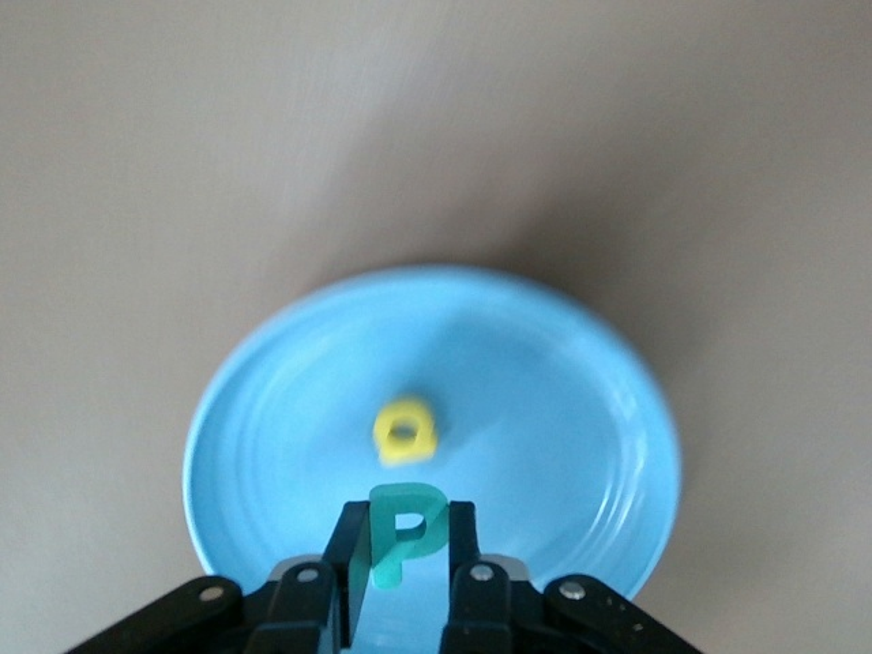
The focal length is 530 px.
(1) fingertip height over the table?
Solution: 6.7 cm.
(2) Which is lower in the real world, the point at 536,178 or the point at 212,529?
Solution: The point at 536,178.
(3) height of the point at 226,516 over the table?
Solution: 1.6 cm.
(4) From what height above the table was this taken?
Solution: 20.2 cm.
